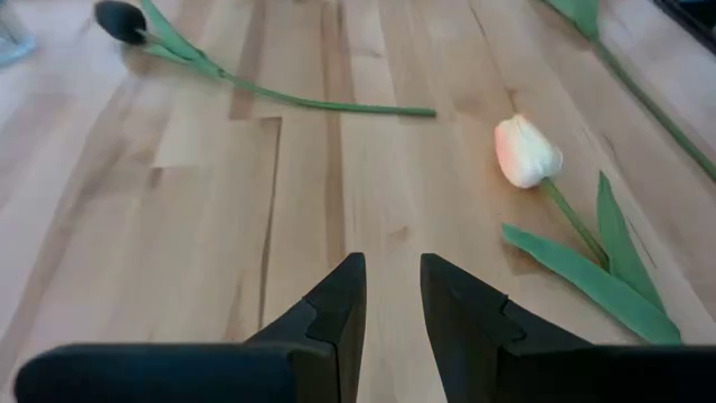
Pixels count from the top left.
**Quick check: how far is the dark-headed tulip at (118, 20) from the point at (220, 100)? Round it.**
14 cm

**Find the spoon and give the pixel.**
spoon not visible

**Camera-to-point at (328, 52) range? Round it.**
32 cm

**how far is it the point at (627, 113) to the point at (212, 269)
Round it.**
30 cm

**The peach tulip is how far from the camera? Round it.**
21 cm

